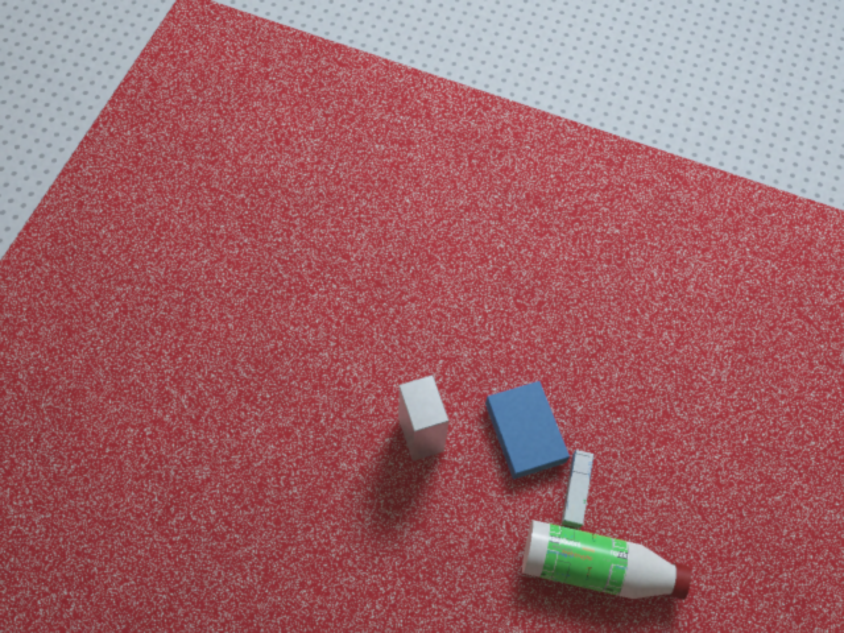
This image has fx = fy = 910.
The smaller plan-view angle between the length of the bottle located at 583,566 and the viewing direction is 80 deg.
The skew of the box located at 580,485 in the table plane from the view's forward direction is 10 deg.
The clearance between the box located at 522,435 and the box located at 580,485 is 5 mm.
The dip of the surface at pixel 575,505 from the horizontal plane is 0 deg.
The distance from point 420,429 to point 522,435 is 126 mm.
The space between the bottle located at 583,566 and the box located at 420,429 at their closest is 107 mm.
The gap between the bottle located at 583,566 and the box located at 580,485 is 9 mm.
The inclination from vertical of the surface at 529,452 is 90 deg.
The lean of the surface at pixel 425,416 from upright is 90 deg.
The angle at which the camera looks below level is 65 deg.
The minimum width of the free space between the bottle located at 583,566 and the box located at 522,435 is 47 mm.
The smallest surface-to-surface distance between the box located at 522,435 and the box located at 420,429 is 55 mm.
